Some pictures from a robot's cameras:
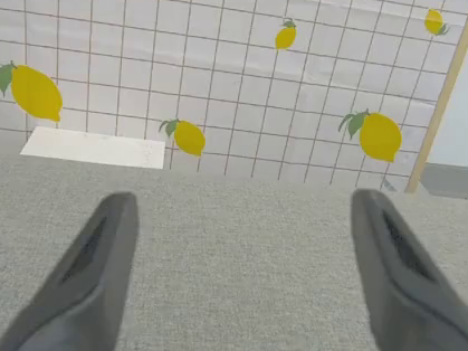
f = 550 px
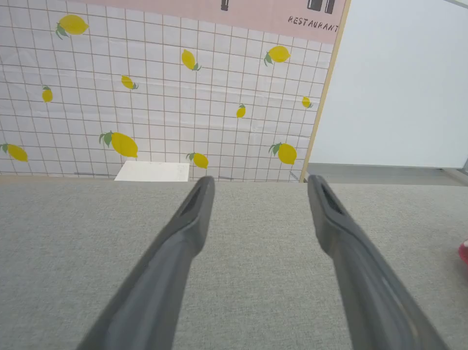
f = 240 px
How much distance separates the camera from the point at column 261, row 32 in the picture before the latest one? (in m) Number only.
0.883

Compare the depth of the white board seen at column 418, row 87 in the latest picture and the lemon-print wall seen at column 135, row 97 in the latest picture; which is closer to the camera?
lemon-print wall

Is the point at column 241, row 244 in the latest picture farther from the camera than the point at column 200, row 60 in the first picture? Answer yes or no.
no

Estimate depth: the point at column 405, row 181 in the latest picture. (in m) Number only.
1.285

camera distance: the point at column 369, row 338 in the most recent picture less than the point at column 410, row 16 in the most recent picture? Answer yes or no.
yes

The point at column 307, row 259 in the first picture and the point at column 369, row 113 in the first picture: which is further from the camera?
point at column 369, row 113 in the first picture

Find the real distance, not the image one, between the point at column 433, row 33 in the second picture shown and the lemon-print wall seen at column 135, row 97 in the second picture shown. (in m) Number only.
1.245

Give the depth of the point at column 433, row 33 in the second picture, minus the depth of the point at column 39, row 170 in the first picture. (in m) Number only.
0.516

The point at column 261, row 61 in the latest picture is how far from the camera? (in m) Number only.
0.768

